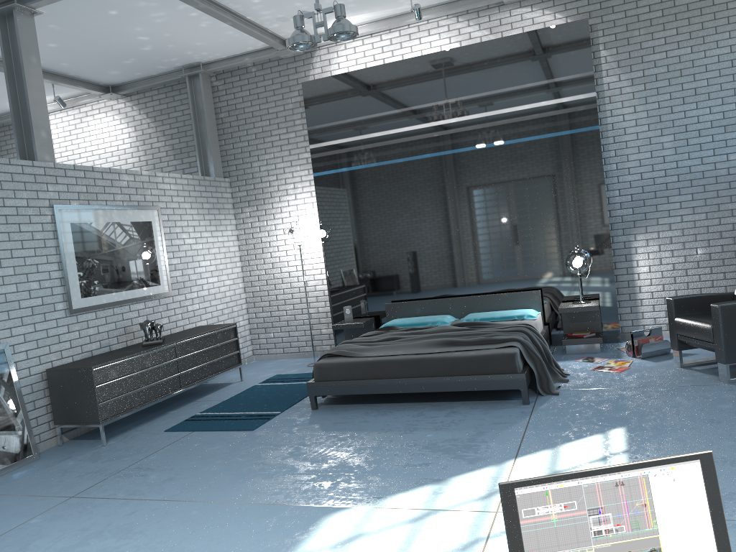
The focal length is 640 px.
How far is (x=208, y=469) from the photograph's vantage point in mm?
4424

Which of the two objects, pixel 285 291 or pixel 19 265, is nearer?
pixel 19 265

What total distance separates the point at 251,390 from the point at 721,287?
5.08 m

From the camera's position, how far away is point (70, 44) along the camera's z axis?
7.06 metres

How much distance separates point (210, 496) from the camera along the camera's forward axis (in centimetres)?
392

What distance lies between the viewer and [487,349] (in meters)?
5.29

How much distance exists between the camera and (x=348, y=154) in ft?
25.7

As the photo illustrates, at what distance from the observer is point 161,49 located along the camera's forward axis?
7612 mm

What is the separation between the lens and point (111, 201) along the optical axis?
6.48 meters

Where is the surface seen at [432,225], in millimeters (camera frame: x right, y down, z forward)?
(762, -600, 7551)

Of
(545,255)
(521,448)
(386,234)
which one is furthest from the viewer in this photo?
(386,234)

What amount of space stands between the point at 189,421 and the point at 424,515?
10.3 feet

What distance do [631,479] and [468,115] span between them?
661cm

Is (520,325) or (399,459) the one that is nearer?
(399,459)

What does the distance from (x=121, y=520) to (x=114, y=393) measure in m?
2.02

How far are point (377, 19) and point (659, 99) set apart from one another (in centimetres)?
325

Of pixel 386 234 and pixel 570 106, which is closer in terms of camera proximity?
pixel 570 106

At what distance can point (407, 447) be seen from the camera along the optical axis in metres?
4.38

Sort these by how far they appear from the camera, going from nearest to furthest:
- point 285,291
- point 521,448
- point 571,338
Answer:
1. point 521,448
2. point 571,338
3. point 285,291

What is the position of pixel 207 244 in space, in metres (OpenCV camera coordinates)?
(-2.01, -0.39, 7.98)

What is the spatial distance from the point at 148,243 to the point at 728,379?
5669mm

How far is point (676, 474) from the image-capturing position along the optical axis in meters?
1.10

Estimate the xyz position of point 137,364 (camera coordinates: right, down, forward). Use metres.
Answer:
(-2.11, 0.81, 5.84)
